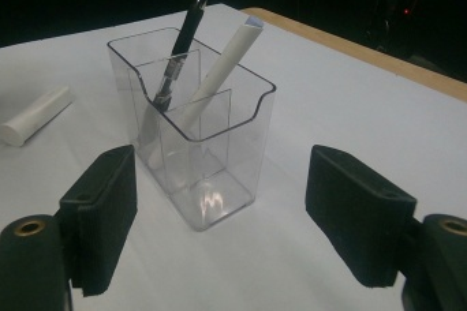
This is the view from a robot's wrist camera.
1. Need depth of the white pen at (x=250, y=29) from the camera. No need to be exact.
18 cm
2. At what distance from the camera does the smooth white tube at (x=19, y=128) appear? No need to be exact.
28 cm
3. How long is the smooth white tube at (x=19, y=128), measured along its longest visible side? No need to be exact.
9 cm
